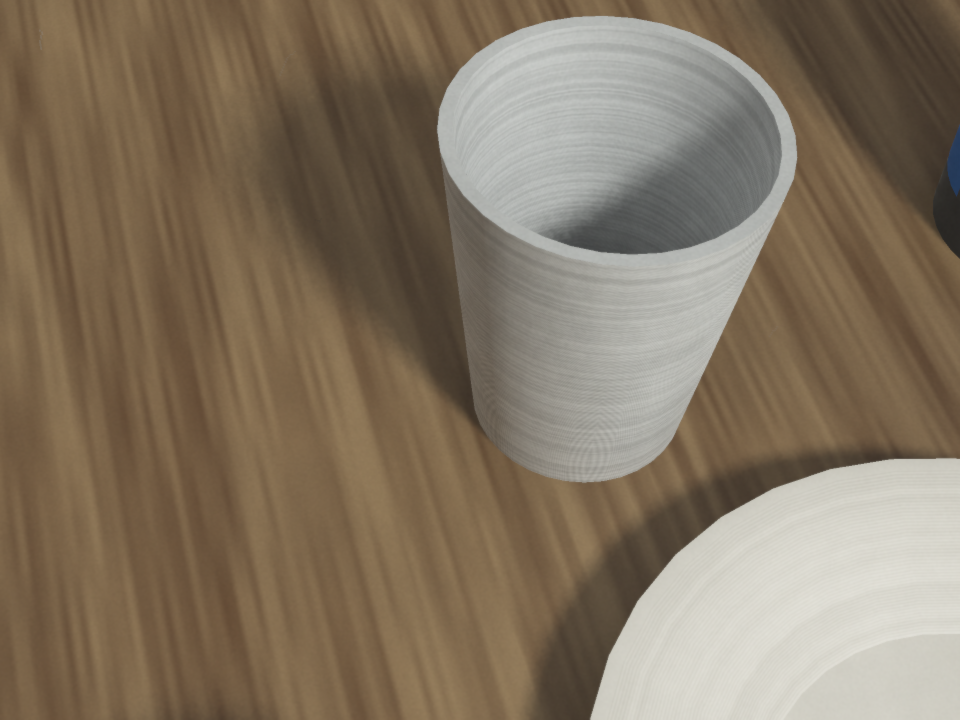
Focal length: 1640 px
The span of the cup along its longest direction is 4 inches.
